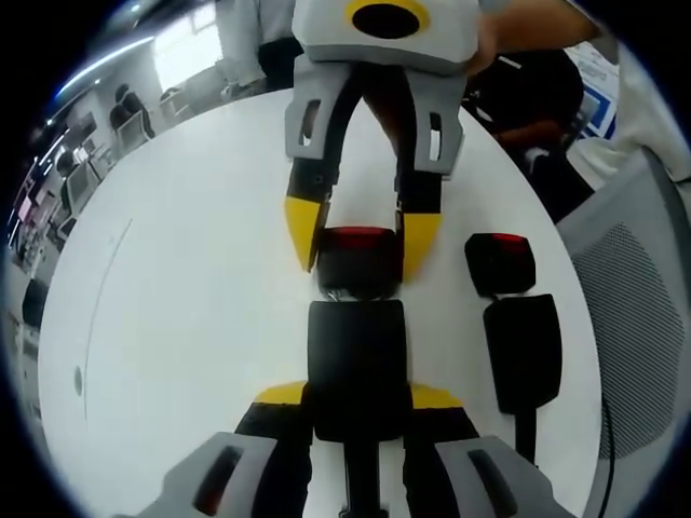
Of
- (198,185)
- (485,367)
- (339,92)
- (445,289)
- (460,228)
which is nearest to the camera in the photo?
(339,92)

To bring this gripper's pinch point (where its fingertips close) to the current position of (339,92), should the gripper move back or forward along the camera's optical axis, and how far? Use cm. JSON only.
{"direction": "back", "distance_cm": 2.2}

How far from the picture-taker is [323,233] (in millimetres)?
143

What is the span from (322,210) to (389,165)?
136 mm

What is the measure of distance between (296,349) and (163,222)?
22.2 centimetres

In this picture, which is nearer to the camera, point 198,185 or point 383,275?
point 383,275

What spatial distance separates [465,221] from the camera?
0.19 meters

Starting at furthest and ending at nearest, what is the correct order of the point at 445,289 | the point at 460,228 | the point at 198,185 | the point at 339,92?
the point at 198,185 → the point at 460,228 → the point at 445,289 → the point at 339,92

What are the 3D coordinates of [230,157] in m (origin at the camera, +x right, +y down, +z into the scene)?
(-0.167, -0.156, 0.246)

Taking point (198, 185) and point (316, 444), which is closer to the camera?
point (316, 444)

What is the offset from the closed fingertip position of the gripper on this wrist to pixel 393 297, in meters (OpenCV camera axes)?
(0.023, -0.042, 0.037)

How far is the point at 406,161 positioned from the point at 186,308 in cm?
18.8

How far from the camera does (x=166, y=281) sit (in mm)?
157

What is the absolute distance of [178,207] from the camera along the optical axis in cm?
20.4

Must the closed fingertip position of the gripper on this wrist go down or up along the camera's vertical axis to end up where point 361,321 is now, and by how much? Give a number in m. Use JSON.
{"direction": "up", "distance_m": 0.036}

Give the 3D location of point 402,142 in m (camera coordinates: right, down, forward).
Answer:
(0.027, -0.073, 0.111)

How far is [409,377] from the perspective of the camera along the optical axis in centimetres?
12.7

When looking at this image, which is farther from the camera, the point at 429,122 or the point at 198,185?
the point at 198,185

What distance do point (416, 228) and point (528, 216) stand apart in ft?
0.59

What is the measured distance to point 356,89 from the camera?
0.326 feet

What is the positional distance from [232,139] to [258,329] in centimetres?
30.6

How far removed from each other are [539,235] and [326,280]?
0.22m

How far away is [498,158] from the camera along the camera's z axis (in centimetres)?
25.1

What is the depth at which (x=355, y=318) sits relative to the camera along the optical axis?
0.356 ft

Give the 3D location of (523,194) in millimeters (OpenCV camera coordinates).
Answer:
(208, -97, 215)

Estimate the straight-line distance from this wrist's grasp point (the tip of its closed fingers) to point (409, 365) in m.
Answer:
0.03

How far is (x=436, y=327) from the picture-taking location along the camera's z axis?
0.467 ft
